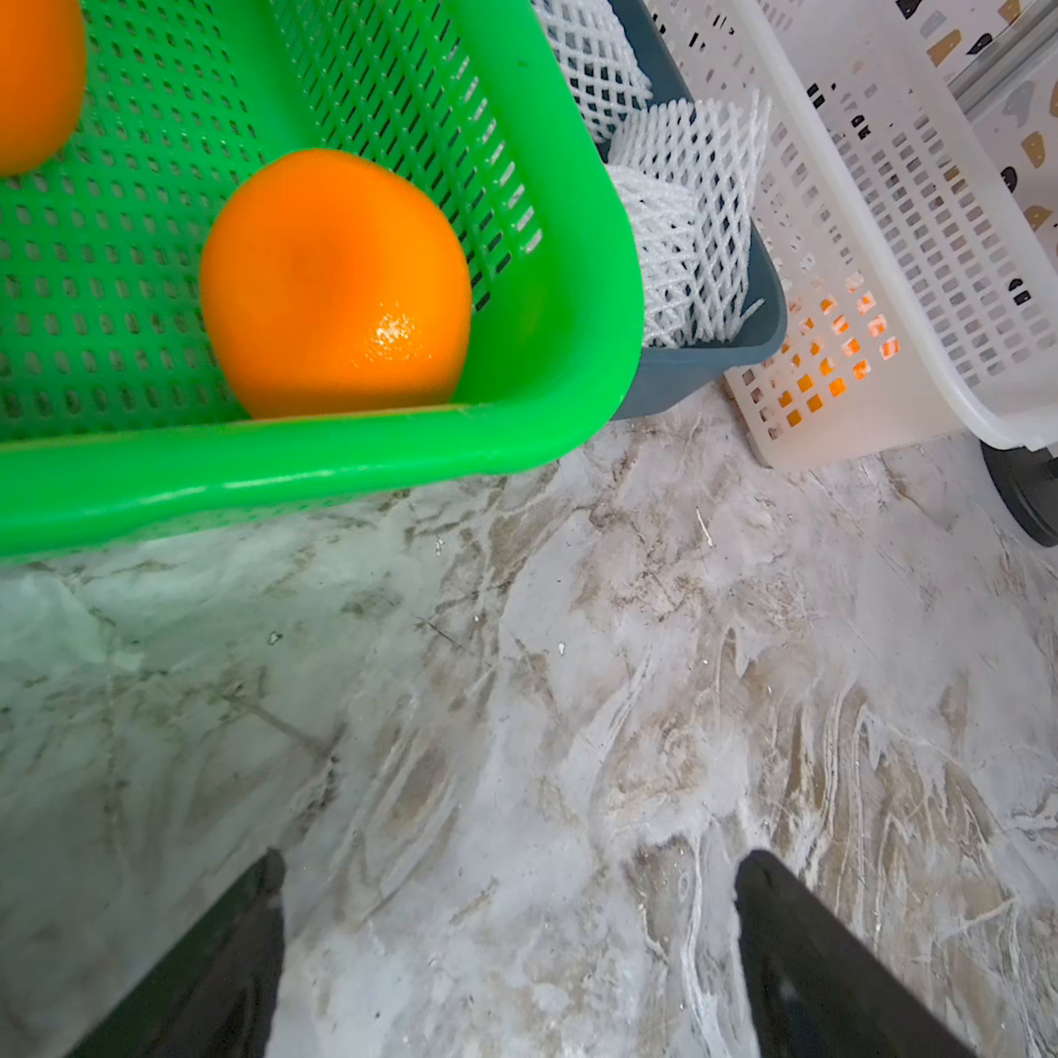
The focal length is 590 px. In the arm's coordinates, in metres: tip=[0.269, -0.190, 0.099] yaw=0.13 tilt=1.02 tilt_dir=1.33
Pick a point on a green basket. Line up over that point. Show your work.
Green basket: at (109, 446)
Where the gripper would land: (352, 875)
Gap right in the picture ≈ -0.067 m
Gap up in the picture ≈ 0.051 m
Picture right, in the arm's axes = (cos(yaw), sin(yaw)) = (cos(0.13), sin(0.13)) = (0.992, 0.130)
Picture up, in the arm's axes = (-sin(yaw), cos(yaw)) = (-0.130, 0.992)
Move = gap right * picture right + gap up * picture up = -0.067 * (0.992, 0.130) + 0.051 * (-0.130, 0.992) = (-0.073, 0.042) m
Goal = tip + move = (0.269, -0.190) + (-0.073, 0.042) = (0.196, -0.148) m
Distance to move = sqrt((-0.073)^2 + 0.042^2) = 0.084 m
Lined up before the move (within 0.02 m)? 0.084 >= 0.02, so no
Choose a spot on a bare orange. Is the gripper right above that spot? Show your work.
Bare orange: at (333, 258)
Where the gripper would land: (352, 875)
Gap right in the picture ≈ -0.040 m
Gap up in the picture ≈ 0.125 m
Picture right, in the arm's axes = (cos(yaw), sin(yaw)) = (cos(0.13), sin(0.13)) = (0.992, 0.130)
Picture up, in the arm's axes = (-sin(yaw), cos(yaw)) = (-0.130, 0.992)
Move = gap right * picture right + gap up * picture up = -0.040 * (0.992, 0.130) + 0.125 * (-0.130, 0.992) = (-0.056, 0.119) m
Goal = tip + move = (0.269, -0.190) + (-0.056, 0.119) = (0.213, -0.071) m
Distance to move = sqrt((-0.056)^2 + 0.119^2) = 0.132 m
Lined up (within 0.02 m)? 0.132 >= 0.02, so no
